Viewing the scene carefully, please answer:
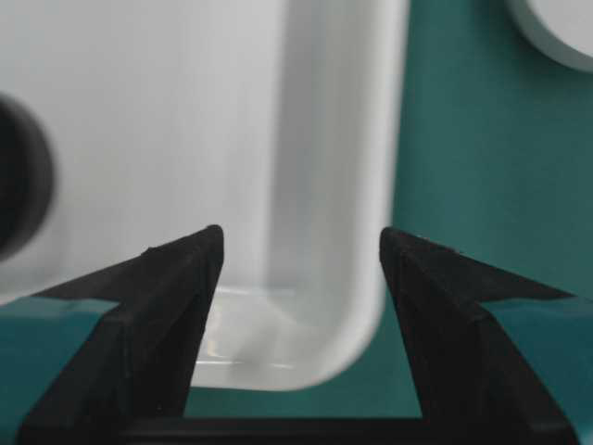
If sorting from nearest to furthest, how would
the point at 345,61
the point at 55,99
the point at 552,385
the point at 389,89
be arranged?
the point at 552,385 < the point at 389,89 < the point at 345,61 < the point at 55,99

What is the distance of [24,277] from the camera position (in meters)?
0.229

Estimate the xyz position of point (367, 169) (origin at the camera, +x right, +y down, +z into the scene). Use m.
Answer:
(0.025, -0.015, 0.182)

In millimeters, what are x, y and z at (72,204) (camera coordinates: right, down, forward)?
(-83, -6, 228)

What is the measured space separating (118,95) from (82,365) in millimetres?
162

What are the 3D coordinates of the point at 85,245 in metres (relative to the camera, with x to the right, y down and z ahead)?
(-0.078, 0.010, 0.228)

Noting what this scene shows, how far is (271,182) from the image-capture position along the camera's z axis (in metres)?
0.224

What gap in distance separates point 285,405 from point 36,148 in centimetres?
13.5

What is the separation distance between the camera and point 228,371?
189mm

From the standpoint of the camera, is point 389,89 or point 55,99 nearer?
point 389,89

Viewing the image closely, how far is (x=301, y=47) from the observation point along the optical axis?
222 millimetres

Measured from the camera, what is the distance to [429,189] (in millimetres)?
223

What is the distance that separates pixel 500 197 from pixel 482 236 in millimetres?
16

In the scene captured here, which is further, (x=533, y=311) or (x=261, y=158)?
(x=261, y=158)

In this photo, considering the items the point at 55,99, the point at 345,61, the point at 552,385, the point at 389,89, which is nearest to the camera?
the point at 552,385

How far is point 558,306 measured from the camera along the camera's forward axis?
0.321 ft

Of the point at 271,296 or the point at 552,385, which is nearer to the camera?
the point at 552,385

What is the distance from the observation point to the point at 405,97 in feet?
0.730

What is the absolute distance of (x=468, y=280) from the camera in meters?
0.113

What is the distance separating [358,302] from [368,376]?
0.054m

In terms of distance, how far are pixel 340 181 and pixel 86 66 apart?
108mm

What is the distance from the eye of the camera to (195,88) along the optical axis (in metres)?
0.224

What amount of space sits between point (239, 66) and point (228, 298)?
8.9cm
